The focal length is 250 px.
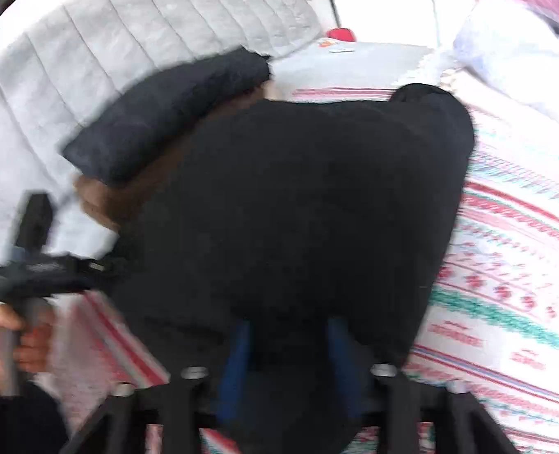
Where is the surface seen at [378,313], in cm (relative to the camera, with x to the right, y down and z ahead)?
(4.8, 4.2, 11.3)

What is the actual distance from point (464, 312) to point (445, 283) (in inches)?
0.98

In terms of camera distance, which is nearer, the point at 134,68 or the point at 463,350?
the point at 463,350

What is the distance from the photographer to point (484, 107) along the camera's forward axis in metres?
0.313

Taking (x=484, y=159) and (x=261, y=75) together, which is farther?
(x=261, y=75)

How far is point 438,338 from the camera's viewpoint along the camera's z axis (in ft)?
0.407

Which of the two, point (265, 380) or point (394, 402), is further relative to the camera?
point (265, 380)

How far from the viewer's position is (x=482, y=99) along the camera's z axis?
30.9 cm

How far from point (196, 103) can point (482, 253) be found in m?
0.435

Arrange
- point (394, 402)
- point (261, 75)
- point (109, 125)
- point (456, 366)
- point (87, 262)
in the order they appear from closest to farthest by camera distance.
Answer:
point (394, 402)
point (456, 366)
point (87, 262)
point (109, 125)
point (261, 75)

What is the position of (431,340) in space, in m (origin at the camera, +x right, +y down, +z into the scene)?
(0.094, 0.067, 0.126)

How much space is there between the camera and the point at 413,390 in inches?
2.17

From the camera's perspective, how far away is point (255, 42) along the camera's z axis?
861mm

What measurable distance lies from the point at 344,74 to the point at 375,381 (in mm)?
691

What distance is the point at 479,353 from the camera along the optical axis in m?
0.103

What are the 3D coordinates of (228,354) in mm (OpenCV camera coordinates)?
(-18, 43, 79)

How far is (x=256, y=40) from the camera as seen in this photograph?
0.860 m

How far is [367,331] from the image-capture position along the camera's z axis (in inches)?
4.34

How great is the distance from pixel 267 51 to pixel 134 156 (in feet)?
2.918

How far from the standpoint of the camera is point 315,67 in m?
0.709

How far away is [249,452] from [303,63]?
1.018m

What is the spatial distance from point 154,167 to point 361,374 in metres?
0.410

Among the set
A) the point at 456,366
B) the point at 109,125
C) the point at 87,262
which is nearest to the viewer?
the point at 456,366
